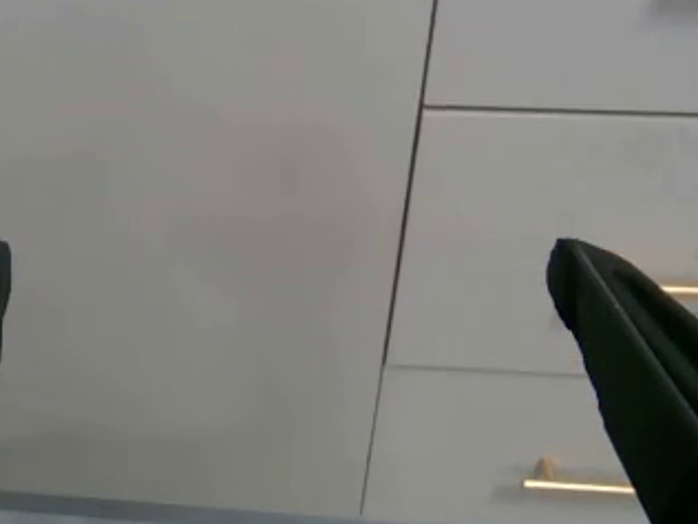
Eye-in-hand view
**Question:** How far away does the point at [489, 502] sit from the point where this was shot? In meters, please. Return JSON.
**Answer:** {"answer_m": 0.65}

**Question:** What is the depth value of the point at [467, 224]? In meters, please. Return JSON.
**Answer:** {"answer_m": 0.48}

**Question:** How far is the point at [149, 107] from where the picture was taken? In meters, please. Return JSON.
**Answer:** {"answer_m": 0.42}

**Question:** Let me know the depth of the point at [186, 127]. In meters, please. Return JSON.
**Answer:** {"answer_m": 0.43}

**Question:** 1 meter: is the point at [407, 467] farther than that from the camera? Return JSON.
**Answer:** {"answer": false}

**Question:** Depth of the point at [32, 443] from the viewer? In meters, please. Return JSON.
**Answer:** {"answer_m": 0.60}

